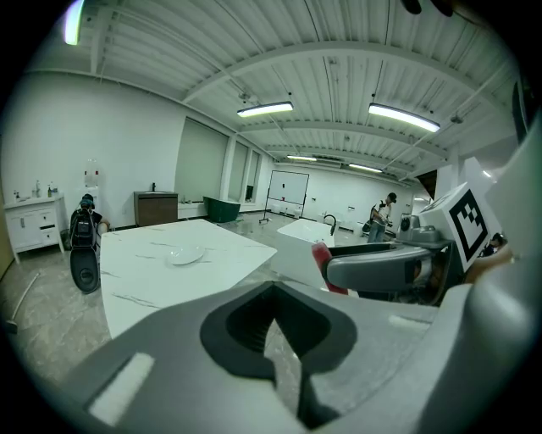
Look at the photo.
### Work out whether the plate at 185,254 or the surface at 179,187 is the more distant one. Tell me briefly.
I'd go with the surface at 179,187.

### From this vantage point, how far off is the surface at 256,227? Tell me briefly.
Depth: 3.55 metres.

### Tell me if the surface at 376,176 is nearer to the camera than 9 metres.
Yes

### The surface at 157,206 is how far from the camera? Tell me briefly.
The camera is 1.88 metres from the surface at 157,206.

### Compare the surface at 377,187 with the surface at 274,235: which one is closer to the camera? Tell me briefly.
I'd say the surface at 274,235.

